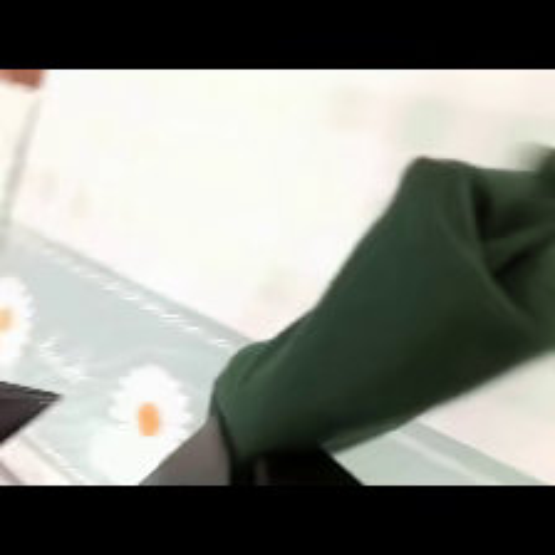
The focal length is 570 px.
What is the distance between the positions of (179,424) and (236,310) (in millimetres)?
141

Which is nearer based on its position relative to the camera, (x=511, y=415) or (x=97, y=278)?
(x=511, y=415)

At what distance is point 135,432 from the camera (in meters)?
0.637

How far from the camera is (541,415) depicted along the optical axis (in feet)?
1.294

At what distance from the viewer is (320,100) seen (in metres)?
0.496

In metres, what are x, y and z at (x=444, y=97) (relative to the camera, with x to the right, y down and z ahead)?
(0.154, -0.159, 0.429)

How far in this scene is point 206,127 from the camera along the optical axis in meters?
0.576

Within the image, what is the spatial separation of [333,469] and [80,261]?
60.8 centimetres

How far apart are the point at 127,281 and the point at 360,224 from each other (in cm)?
29.1

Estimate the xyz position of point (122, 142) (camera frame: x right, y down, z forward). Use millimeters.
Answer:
(-136, -191, 655)

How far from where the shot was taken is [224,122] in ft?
1.847

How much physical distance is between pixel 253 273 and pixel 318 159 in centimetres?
12.0

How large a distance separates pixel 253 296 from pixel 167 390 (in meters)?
0.151

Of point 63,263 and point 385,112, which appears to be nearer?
point 385,112

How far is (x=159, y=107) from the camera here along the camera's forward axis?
0.619 m

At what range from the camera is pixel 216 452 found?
0.150 metres

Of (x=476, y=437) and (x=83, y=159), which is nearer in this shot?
(x=476, y=437)

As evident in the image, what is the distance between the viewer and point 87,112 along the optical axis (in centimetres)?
69.5

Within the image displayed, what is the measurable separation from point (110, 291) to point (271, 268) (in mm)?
229

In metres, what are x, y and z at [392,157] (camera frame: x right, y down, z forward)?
(0.120, -0.120, 0.450)

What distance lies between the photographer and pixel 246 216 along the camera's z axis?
1.781ft
